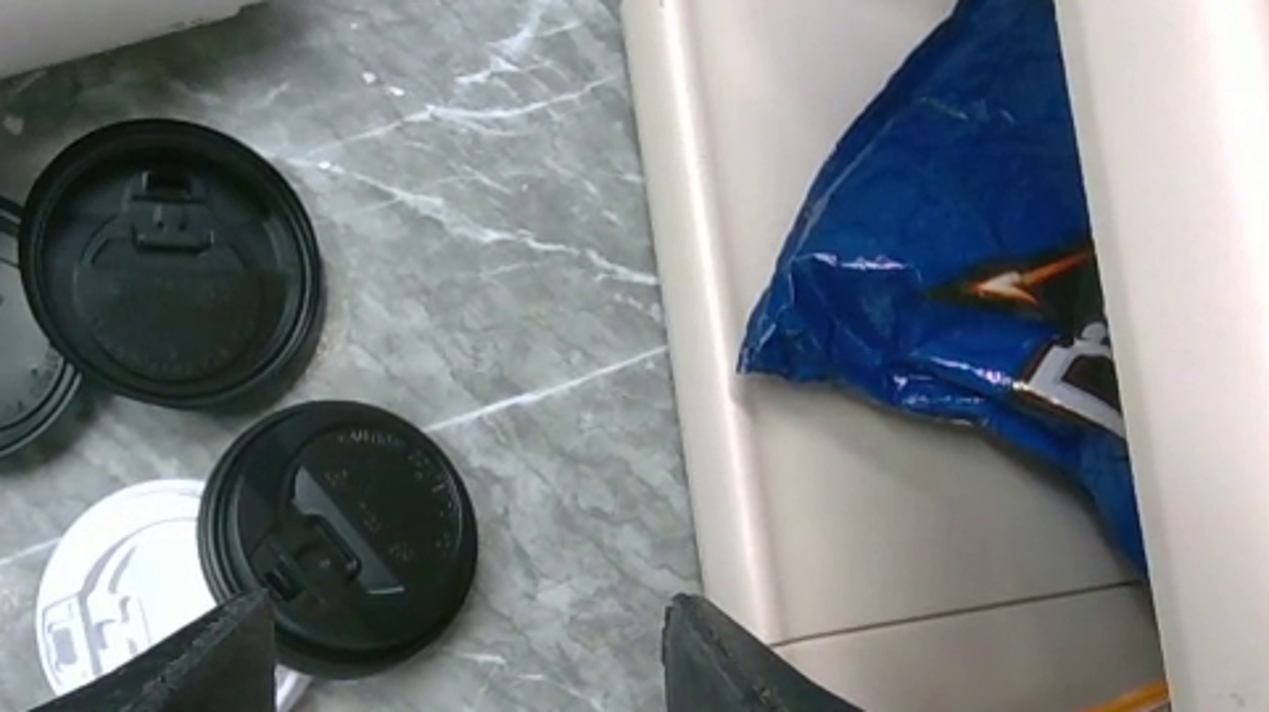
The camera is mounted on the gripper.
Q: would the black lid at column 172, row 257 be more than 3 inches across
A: Yes
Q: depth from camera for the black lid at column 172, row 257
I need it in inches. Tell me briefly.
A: The black lid at column 172, row 257 sits 13.3 inches from the camera.
